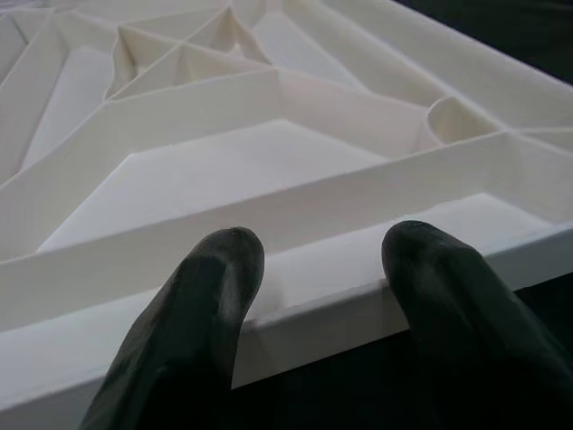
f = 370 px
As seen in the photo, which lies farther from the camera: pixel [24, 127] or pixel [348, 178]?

pixel [24, 127]

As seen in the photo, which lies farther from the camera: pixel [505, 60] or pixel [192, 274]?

pixel [505, 60]

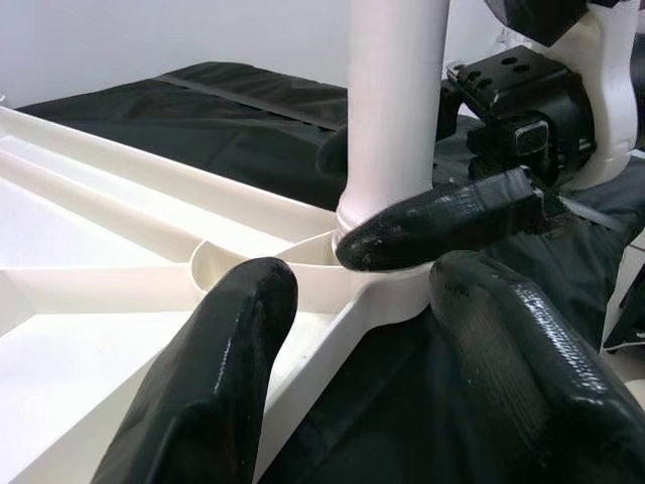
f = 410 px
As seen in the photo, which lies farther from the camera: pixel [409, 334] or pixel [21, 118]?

pixel [21, 118]

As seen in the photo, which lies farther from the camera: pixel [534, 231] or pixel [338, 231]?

pixel [338, 231]

